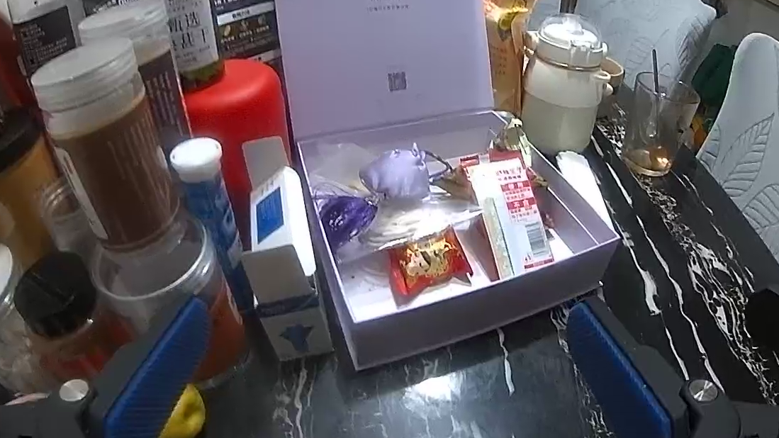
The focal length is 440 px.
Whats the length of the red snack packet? roughly 63 mm
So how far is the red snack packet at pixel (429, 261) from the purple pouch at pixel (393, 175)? roughly 82 mm
